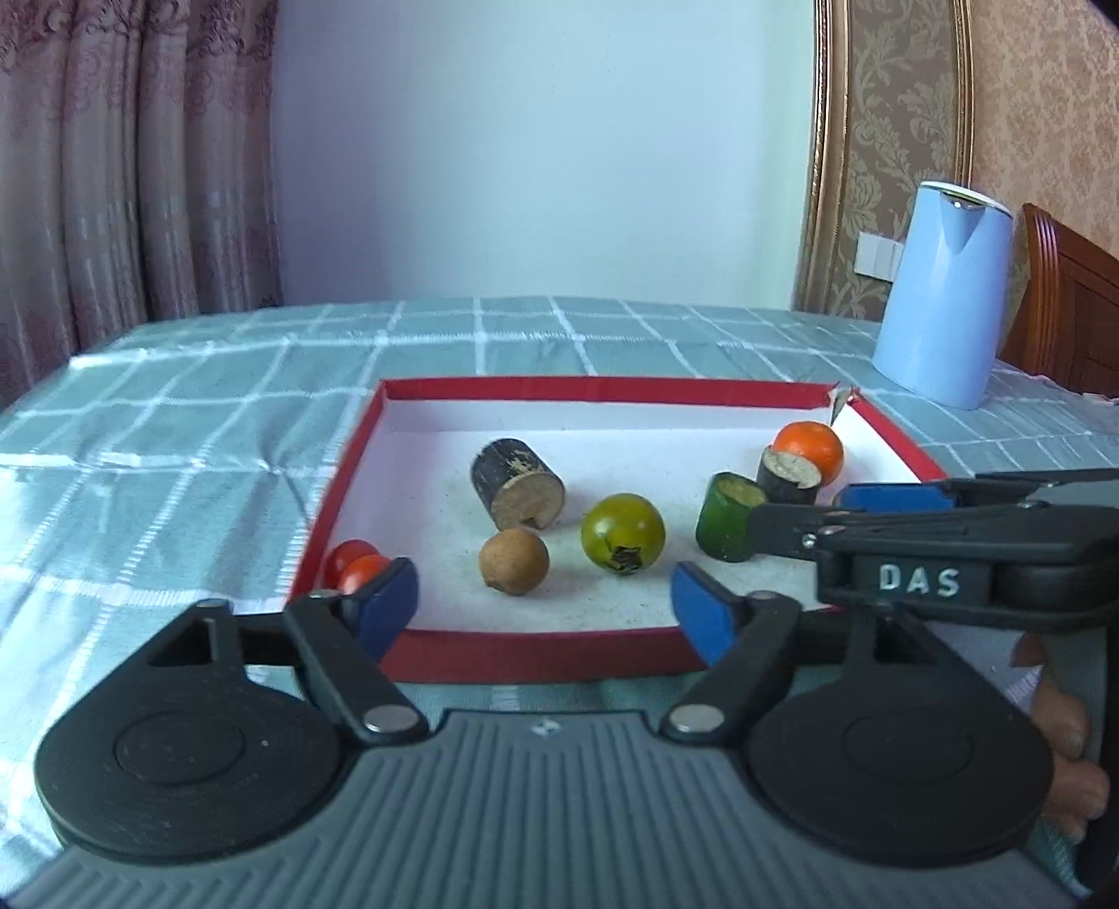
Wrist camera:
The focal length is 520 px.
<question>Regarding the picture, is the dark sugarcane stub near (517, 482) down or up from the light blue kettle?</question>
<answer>down</answer>
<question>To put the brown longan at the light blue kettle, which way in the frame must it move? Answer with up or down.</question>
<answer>up</answer>
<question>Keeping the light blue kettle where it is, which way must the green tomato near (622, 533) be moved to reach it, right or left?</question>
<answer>right</answer>
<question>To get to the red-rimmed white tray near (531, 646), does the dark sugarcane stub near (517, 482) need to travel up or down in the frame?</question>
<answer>down</answer>
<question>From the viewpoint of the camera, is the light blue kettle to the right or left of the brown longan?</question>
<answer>right</answer>
